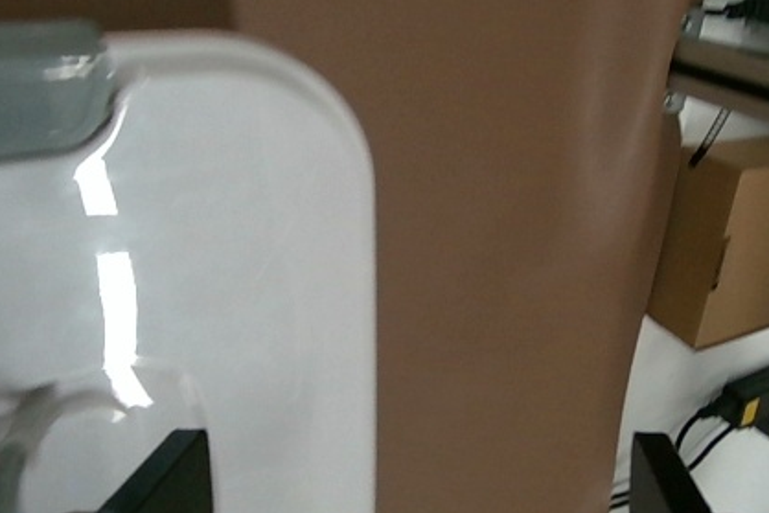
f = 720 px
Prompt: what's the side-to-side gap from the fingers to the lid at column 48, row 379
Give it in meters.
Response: left 0.138 meters

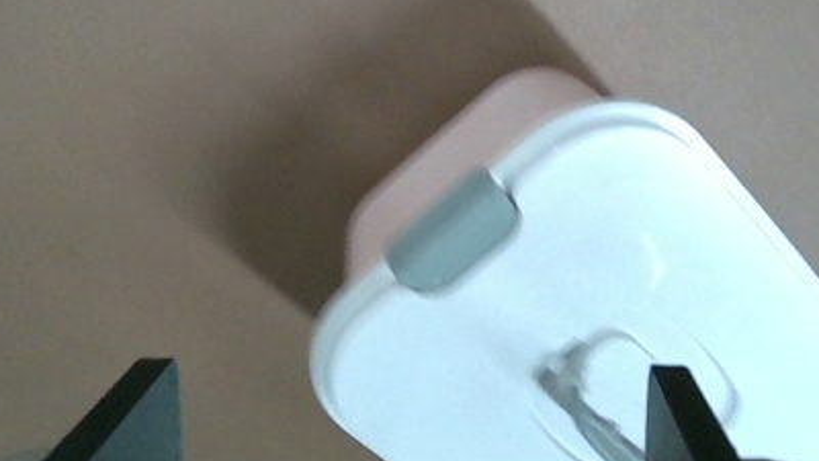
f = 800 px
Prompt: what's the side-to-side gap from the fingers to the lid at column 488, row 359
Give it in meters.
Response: right 0.022 meters

